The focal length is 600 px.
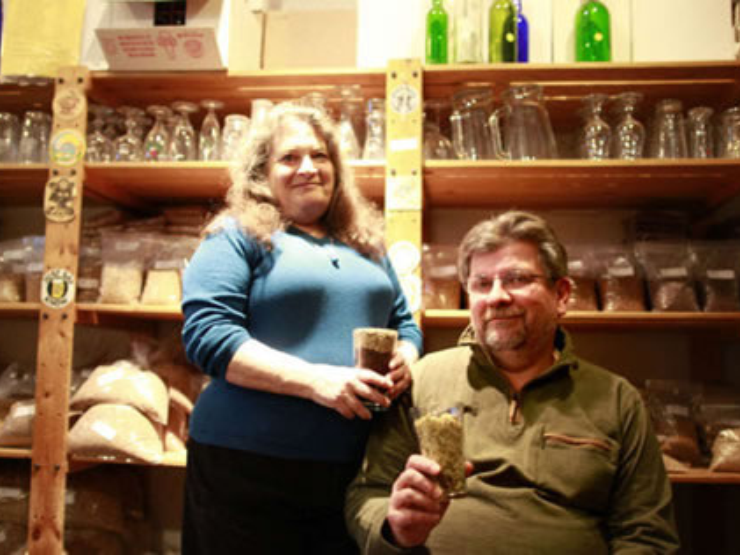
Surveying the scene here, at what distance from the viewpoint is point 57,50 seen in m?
2.23

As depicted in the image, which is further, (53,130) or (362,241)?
(53,130)

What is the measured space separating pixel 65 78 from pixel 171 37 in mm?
450

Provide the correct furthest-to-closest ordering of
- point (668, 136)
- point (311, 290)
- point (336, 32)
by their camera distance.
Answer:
1. point (336, 32)
2. point (668, 136)
3. point (311, 290)

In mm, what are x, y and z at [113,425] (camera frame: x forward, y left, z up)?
(2056, 875, -507)

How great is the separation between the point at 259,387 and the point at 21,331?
200 centimetres

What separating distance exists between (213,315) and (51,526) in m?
1.27

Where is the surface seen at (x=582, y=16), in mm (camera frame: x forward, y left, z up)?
(2454, -874, 1072)

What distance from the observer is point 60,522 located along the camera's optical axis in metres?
2.06

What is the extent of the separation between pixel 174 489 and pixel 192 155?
4.77ft

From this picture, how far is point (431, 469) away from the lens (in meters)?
1.00

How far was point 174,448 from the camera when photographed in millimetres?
2189

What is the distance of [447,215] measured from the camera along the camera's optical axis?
2663 mm

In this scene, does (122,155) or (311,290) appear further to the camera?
(122,155)

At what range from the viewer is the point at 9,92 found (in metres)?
2.38

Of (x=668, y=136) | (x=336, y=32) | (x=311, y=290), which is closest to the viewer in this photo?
(x=311, y=290)

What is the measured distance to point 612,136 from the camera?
221 cm

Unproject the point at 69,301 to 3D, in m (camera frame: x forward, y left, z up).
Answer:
(2.12, 1.06, -0.08)

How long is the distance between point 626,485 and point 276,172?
1108mm

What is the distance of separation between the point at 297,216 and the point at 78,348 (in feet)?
5.23

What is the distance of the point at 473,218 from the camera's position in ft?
8.72

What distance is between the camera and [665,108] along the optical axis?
2.15 meters

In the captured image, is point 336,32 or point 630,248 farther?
point 336,32
